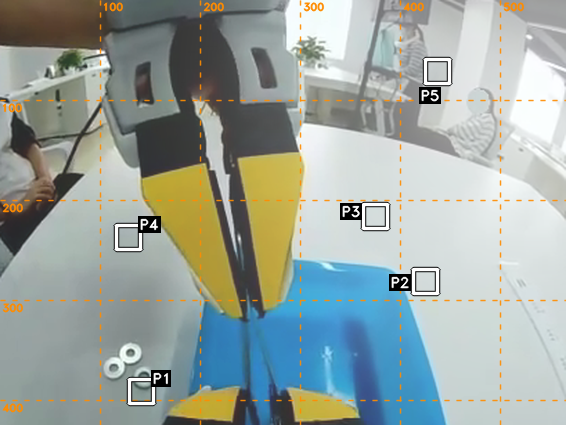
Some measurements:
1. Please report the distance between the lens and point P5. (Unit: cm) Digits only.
354.3
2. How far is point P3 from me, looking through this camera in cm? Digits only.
34.9
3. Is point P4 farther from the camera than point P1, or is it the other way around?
point P4
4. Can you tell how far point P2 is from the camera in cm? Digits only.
26.0
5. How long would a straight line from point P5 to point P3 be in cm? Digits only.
443.1
